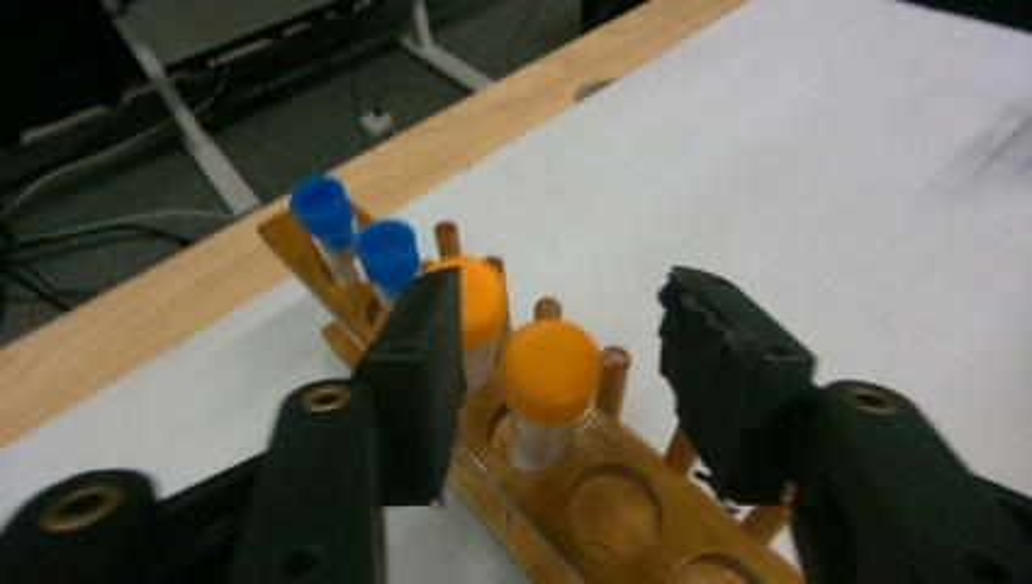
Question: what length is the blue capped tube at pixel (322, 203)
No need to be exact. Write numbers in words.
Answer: one inch

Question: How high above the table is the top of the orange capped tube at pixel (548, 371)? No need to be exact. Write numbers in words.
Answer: five inches

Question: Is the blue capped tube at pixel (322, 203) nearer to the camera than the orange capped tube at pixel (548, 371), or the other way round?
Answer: the orange capped tube

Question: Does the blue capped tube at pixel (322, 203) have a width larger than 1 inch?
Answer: no

